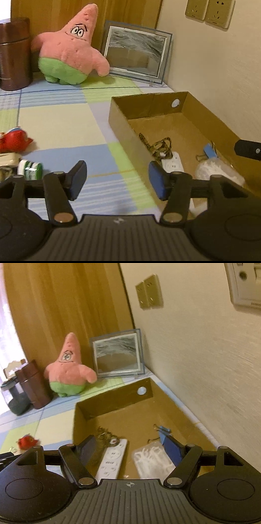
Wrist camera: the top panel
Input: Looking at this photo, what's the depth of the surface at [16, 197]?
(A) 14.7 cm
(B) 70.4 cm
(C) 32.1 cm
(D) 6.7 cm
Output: D
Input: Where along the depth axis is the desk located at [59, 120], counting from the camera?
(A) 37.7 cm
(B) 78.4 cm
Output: A
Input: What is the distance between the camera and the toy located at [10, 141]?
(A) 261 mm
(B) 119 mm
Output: A
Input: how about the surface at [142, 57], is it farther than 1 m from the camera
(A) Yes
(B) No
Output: B
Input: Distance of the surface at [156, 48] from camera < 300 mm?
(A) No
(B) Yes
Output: A
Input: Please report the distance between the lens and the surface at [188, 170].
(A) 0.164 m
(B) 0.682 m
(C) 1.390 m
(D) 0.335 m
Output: D
